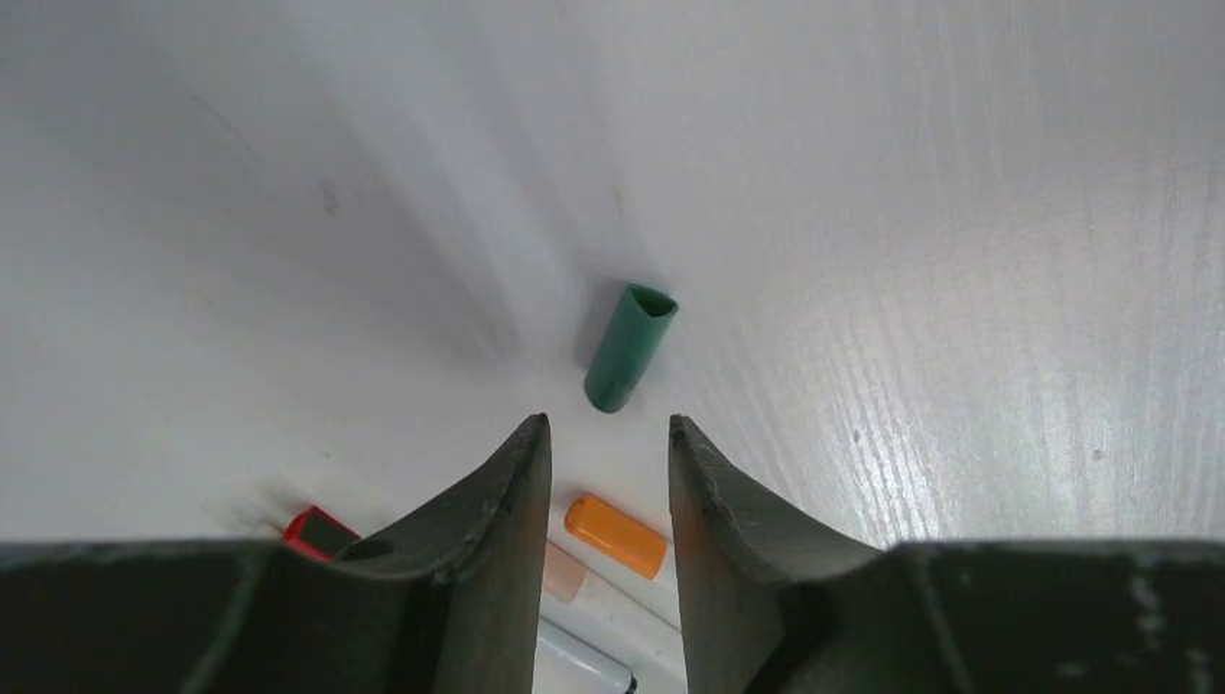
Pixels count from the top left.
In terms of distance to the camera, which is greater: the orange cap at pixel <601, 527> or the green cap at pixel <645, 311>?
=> My answer is the orange cap.
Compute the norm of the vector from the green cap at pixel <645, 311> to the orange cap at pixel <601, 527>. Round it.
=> Roughly 7 centimeters.
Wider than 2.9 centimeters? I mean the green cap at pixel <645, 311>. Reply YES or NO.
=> NO.
